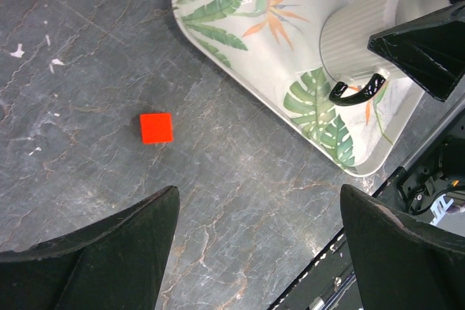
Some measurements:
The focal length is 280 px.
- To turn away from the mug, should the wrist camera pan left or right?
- Left.
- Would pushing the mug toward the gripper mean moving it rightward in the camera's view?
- No.
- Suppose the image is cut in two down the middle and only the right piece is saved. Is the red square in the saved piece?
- No.
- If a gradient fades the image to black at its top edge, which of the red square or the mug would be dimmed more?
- The mug.
